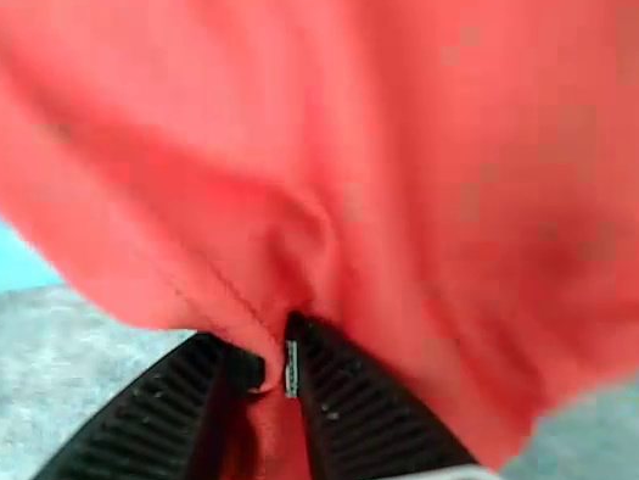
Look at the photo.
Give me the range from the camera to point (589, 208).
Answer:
It's roughly 13.5 cm from the lens.
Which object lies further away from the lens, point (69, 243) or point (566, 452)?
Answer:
Point (566, 452) is the more distant one.
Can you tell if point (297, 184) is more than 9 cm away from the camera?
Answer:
yep
